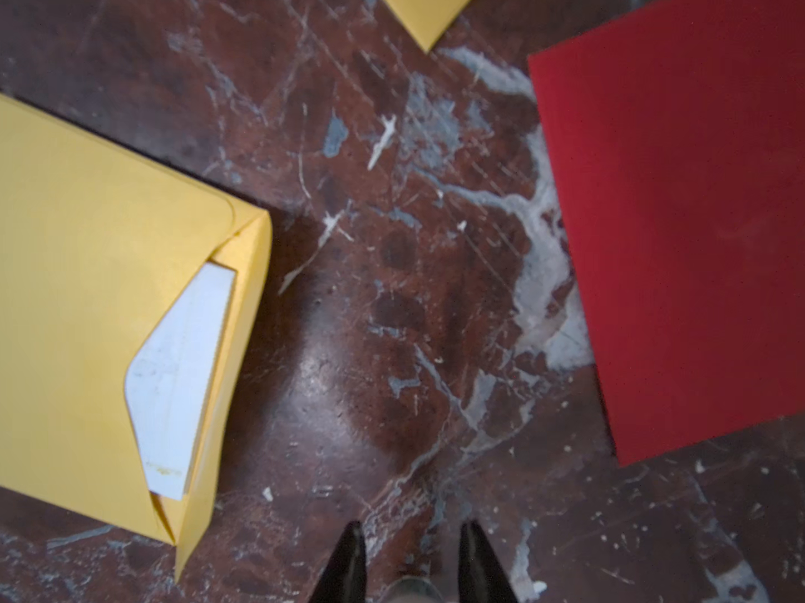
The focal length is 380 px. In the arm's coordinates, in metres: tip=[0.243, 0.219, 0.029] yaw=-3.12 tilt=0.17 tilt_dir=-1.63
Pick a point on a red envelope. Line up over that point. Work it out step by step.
Red envelope: pixel (755, 218)
Spot straight below the gripper: (411, 468)
Gap right in the picture ≈ 0.086 m
Gap up in the picture ≈ 0.073 m
Picture right, in the arm's axes = (cos(yaw), sin(yaw)) = (cos(-3.12), sin(-3.12)) = (-1.000, -0.022)
Picture up, in the arm's axes = (-sin(yaw), cos(yaw)) = (0.022, -1.000)
Move = gap right * picture right + gap up * picture up = 0.086 * (-1.000, -0.022) + 0.073 * (0.022, -1.000) = (-0.084, -0.075) m
Goal = tip + move = (0.243, 0.219) + (-0.084, -0.075) = (0.159, 0.144) m
Distance to move = sqrt((-0.084)^2 + (-0.075)^2) = 0.113 m
Already lined up (within 0.02 m)? 0.113 >= 0.02, so no
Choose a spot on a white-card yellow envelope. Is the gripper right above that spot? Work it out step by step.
White-card yellow envelope: pixel (33, 276)
Spot straight below the gripper: (411, 468)
Gap right in the picture ≈ -0.101 m
Gap up in the picture ≈ 0.058 m
Picture right, in the arm's axes = (cos(yaw), sin(yaw)) = (cos(-3.12), sin(-3.12)) = (-1.000, -0.022)
Picture up, in the arm's axes = (-sin(yaw), cos(yaw)) = (0.022, -1.000)
Move = gap right * picture right + gap up * picture up = -0.101 * (-1.000, -0.022) + 0.058 * (0.022, -1.000) = (0.102, -0.056) m
Goal = tip + move = (0.243, 0.219) + (0.102, -0.056) = (0.345, 0.163) m
Distance to move = sqrt(0.102^2 + (-0.056)^2) = 0.116 m
Lined up (within 0.02 m)? 0.116 >= 0.02, so no
